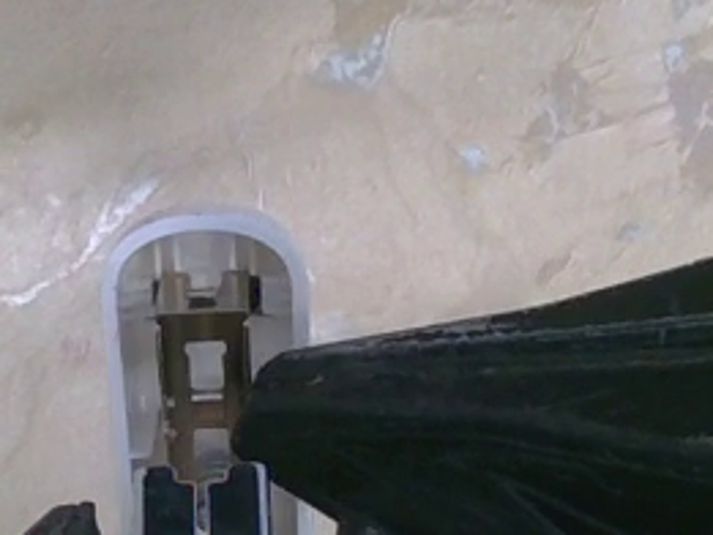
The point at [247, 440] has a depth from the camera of 15.3cm.
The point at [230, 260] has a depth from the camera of 18.3cm.
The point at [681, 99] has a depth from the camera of 36.3cm.
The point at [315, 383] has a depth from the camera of 14.7cm.
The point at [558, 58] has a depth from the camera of 33.2cm.
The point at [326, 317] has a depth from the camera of 31.3cm.
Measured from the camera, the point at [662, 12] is 34.9cm away.
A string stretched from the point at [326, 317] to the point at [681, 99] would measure 13.3cm.
